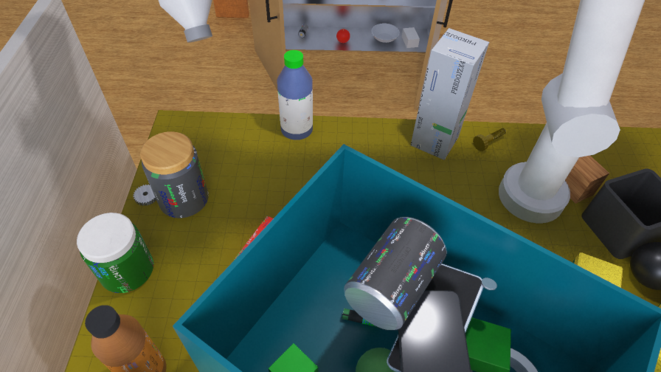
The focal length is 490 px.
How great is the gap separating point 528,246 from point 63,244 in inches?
27.13

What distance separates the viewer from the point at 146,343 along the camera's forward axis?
0.55m

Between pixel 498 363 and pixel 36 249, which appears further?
pixel 36 249

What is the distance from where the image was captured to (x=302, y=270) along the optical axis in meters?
0.71

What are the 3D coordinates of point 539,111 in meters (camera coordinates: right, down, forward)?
(0.844, -0.299, 1.975)

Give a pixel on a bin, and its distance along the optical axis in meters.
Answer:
[620, 219], 0.703 meters

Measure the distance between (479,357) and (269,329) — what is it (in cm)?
26.6

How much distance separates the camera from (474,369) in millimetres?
581

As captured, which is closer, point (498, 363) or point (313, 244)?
point (498, 363)

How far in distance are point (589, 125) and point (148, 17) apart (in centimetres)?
220.5

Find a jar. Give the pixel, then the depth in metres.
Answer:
(115, 252), 0.610 metres

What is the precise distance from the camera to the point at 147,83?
202.9cm

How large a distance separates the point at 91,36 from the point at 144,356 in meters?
2.08

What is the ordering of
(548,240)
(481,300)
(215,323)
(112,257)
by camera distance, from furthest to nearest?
(548,240) > (481,300) > (112,257) > (215,323)

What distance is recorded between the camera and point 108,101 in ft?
6.42

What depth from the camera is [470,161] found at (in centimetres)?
84.7

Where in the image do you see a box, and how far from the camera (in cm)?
(447, 91), 74.3 cm

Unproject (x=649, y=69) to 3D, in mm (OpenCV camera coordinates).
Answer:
(1409, -516, 2162)

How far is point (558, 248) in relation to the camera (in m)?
0.74

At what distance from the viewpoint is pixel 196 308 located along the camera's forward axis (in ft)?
1.61
